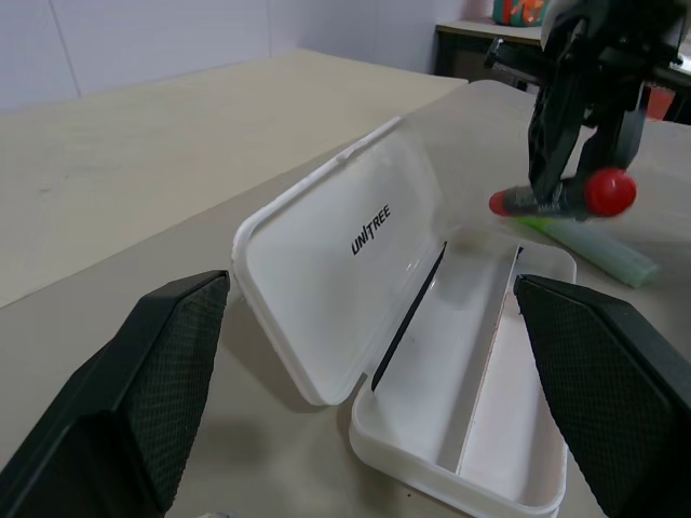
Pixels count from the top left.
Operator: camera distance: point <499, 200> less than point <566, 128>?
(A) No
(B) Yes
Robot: A
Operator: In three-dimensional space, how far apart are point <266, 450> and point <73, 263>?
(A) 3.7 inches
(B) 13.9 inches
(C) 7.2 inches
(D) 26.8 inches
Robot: C
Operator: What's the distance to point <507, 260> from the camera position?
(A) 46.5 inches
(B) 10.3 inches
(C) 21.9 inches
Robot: B
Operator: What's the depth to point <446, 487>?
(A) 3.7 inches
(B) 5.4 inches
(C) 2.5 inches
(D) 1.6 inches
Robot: B
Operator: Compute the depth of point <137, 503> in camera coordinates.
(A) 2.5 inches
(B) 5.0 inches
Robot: A
